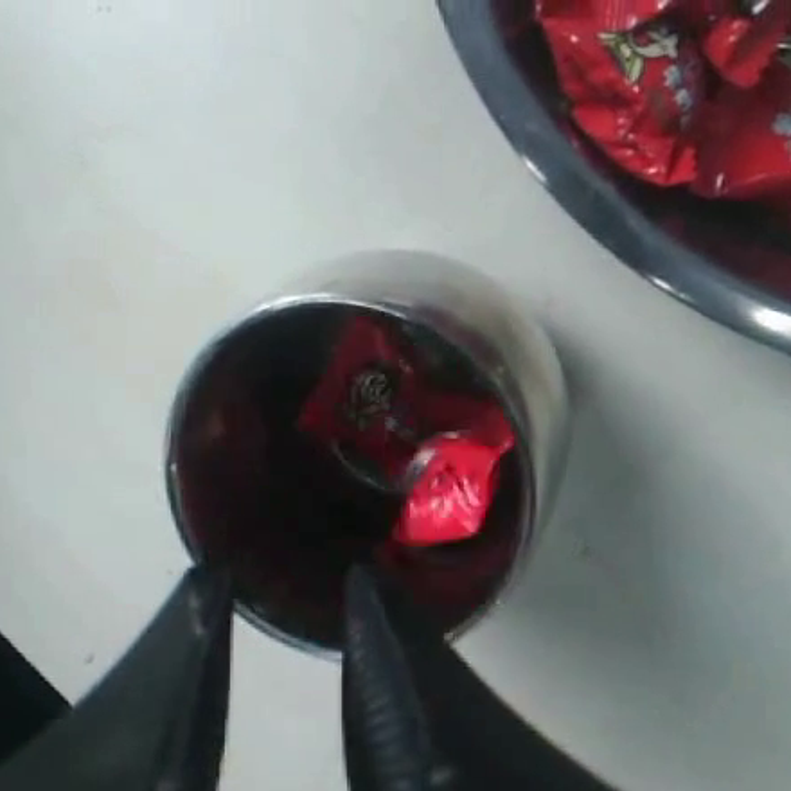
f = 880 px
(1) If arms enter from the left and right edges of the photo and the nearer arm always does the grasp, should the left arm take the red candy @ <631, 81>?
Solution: no
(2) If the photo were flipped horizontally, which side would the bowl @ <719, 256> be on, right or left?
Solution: left
